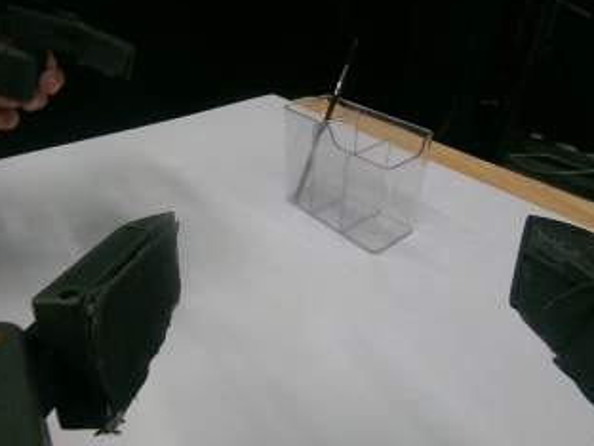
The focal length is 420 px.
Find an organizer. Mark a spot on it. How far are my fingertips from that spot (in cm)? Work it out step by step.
Where the fingertips would meet: at (336, 241), depth ≈ 11.2 cm
Organizer: at (358, 176), depth ≈ 34.4 cm
Forward = object depth − fingertip depth = 34.4 − 11.2 = 23.2 cm
Right of the fingertips ≈ 3.7 cm
Down from the fingertips ≈ -4.0 cm
Straight-line distance = √(forward² + right² + down²) = √(23.2² + 3.7² + (-4.0)²) = 23.8 cm
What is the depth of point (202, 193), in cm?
45.0
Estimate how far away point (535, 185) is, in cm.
51.6
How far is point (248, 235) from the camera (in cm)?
38.9
